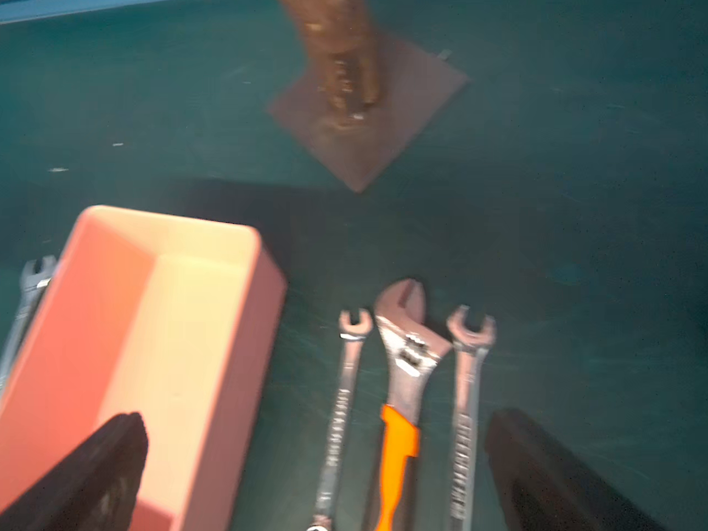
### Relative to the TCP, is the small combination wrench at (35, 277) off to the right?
no

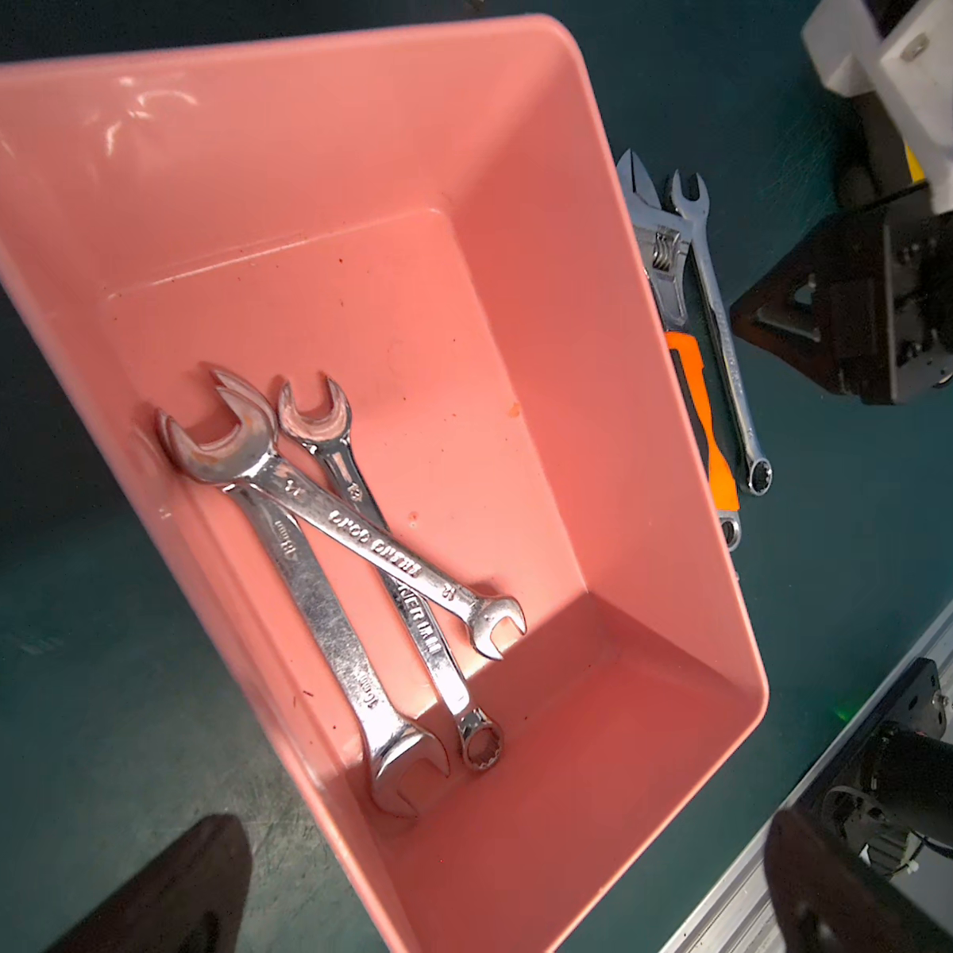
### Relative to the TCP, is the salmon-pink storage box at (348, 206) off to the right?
no

